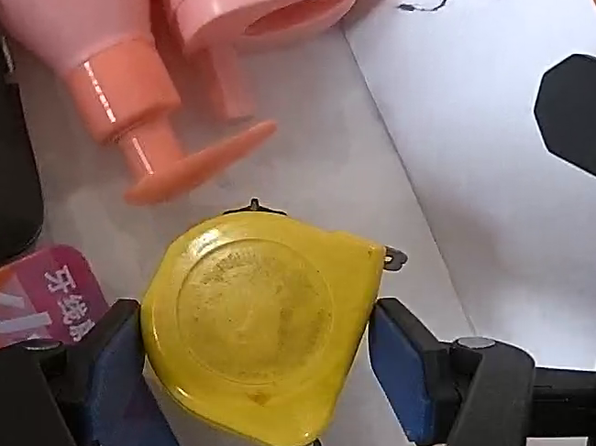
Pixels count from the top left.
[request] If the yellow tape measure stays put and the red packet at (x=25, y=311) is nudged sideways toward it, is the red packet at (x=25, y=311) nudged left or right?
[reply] right
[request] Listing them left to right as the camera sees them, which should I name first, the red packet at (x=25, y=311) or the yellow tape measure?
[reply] the red packet
